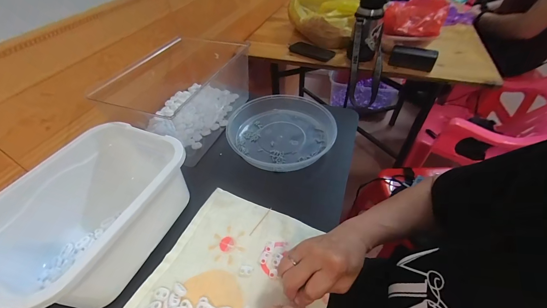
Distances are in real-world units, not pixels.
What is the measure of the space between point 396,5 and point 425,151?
69.2 centimetres

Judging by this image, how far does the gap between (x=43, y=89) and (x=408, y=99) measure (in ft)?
5.727

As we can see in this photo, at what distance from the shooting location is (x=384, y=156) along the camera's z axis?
154.3 centimetres

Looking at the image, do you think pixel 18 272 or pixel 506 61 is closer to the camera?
pixel 18 272

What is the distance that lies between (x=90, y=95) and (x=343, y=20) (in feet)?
2.668

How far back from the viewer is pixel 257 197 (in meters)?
0.482

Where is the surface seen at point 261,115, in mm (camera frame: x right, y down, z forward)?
(-29, -97, 603)

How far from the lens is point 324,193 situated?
485mm

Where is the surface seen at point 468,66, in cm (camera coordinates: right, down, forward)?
(65.7, -29.4, 80.8)

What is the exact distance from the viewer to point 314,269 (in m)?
0.286

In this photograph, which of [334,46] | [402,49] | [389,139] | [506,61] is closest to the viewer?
[402,49]

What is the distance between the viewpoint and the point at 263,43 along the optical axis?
97.4 centimetres

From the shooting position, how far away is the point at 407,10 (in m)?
0.829

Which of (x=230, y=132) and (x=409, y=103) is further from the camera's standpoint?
(x=409, y=103)

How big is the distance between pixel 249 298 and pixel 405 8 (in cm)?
98.1

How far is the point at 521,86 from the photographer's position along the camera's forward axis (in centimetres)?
111.3

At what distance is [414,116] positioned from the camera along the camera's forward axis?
67.23 inches

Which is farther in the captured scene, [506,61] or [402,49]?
[506,61]

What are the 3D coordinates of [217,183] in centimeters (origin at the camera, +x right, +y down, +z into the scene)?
(-11.3, 6.0, 48.1)

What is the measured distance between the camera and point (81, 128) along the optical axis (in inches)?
18.13

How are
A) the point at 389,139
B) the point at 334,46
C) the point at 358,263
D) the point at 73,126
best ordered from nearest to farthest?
the point at 358,263 < the point at 73,126 < the point at 334,46 < the point at 389,139

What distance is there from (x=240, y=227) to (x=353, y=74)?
2.232 feet

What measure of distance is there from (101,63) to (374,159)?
4.791 ft
